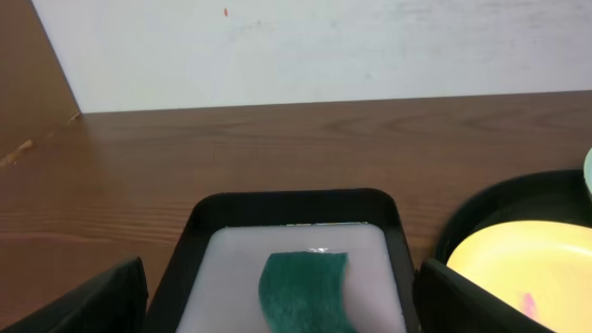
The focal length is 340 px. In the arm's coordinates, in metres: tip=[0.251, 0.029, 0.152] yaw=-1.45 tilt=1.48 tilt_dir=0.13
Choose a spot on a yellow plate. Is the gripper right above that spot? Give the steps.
Yellow plate: pixel (535, 270)
Going straight down, the gripper lands: below the image
Error right in the image ≈ 0.187 m
Error up in the image ≈ 0.117 m
Image right, in the arm's axes = (cos(yaw), sin(yaw)) = (cos(-1.45), sin(-1.45)) = (0.121, -0.993)
Image up, in the arm's axes = (-sin(yaw), cos(yaw)) = (0.993, 0.121)
Move = error right × image right + error up × image up = 0.187 × (0.121, -0.993) + 0.117 × (0.993, 0.121) = (0.139, -0.172) m
Target = tip + move = (0.251, 0.029) + (0.139, -0.172) = (0.390, -0.143) m
Length of the move = √(0.139² + (-0.172)²) = 0.221 m
Lined up (within 0.02 m)? 0.221 ≥ 0.02, so no
